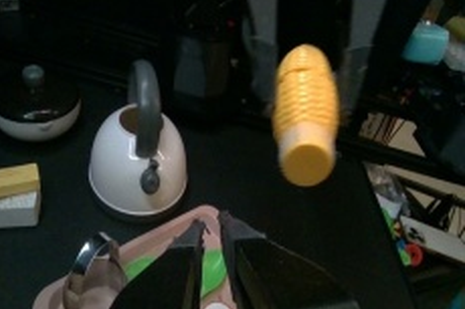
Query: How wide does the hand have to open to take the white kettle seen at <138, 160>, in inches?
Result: 3.9
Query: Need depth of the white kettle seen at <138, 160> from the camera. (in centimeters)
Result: 34.6
